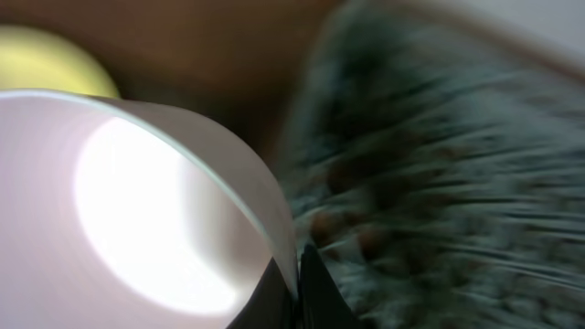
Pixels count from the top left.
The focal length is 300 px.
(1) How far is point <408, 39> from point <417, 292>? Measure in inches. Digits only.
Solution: 11.2
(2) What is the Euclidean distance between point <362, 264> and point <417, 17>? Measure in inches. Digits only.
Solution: 11.4
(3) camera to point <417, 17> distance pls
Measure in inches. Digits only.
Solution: 13.6
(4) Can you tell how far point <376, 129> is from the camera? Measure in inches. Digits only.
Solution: 13.4
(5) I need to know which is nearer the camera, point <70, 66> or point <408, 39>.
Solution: point <70, 66>
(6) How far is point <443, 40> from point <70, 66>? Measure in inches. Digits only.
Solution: 15.7
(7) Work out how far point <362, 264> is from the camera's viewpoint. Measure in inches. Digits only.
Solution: 12.3
